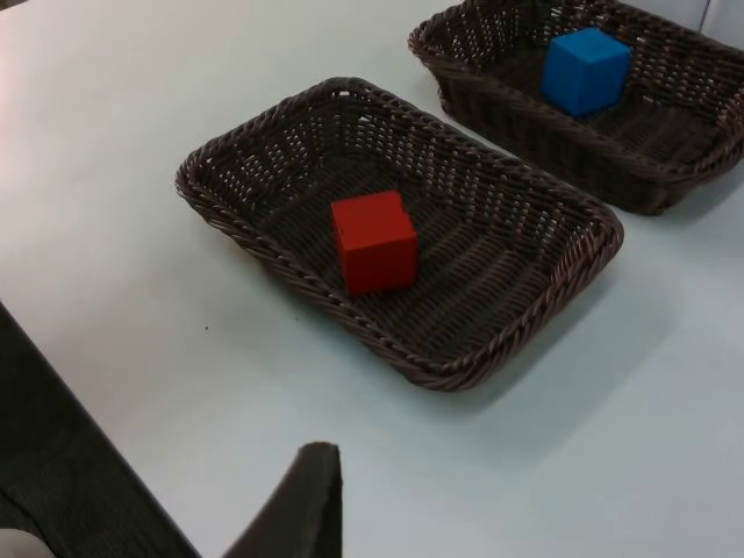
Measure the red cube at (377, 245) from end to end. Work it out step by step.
True size ≈ 6.8 cm
Edges: (367, 195), (386, 290)
Size in pixels = sqrt((386 - 367)^2 + (290 - 195)^2) = 97 px
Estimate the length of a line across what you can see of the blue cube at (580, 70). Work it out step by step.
True size ≈ 7.0 cm
Edges: (546, 60), (623, 84)
Size in pixels = sqrt((623 - 546)^2 + (84 - 60)^2) = 81 px
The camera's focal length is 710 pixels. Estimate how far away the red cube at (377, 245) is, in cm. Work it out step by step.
Distance = focal length * true size / size in pixels = 710 * 6.8 / 97 = 49.8 cm
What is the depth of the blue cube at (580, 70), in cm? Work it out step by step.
Distance = focal length * true size / size in pixels = 710 * 7.0 / 81 = 61.4 cm
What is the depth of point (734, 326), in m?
0.49
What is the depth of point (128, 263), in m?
0.55
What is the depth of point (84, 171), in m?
0.63
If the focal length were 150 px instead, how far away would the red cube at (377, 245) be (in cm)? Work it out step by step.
Distance = focal length * true size / size in pixels = 150 * 6.8 / 97 = 10.5 cm
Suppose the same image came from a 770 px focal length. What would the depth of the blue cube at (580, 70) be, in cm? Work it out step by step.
Distance = focal length * true size / size in pixels = 770 * 7.0 / 81 = 66.5 cm
